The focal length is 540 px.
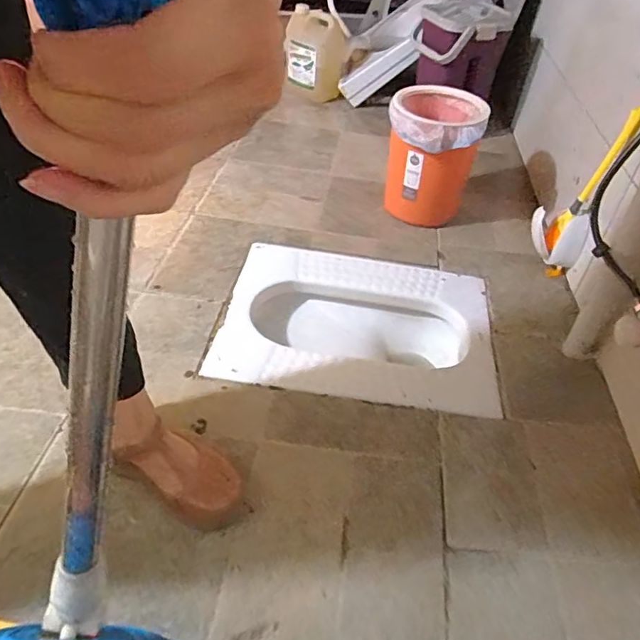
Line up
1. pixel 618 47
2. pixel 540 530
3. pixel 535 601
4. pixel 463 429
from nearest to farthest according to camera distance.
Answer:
1. pixel 535 601
2. pixel 540 530
3. pixel 463 429
4. pixel 618 47

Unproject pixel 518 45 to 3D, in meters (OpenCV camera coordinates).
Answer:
(0.653, -0.898, 1.655)

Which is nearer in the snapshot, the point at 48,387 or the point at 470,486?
the point at 470,486

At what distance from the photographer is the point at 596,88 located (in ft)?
3.82

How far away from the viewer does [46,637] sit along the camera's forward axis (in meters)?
0.40

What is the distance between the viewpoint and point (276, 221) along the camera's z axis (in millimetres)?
1287

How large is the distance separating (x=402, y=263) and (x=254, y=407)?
19.79 inches

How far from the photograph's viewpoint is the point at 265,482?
0.82 meters

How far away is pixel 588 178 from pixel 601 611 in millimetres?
868

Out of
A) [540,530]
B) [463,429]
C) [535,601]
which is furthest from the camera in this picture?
[463,429]

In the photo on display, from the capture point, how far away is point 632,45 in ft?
3.37

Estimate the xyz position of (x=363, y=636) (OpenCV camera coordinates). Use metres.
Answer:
(0.056, 0.383, 0.673)

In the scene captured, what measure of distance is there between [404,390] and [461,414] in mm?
107

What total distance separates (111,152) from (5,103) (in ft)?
0.12

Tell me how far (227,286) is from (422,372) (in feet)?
1.42

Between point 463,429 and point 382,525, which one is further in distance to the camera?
point 463,429

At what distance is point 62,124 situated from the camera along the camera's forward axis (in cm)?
17.5

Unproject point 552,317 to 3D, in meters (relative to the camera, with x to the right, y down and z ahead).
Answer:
(0.499, -0.006, 1.104)

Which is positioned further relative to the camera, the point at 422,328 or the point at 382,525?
the point at 422,328

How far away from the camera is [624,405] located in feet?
2.95

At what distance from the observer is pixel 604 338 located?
1.00 meters

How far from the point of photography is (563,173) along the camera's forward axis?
4.208 feet

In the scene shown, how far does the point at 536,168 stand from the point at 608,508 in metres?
1.00
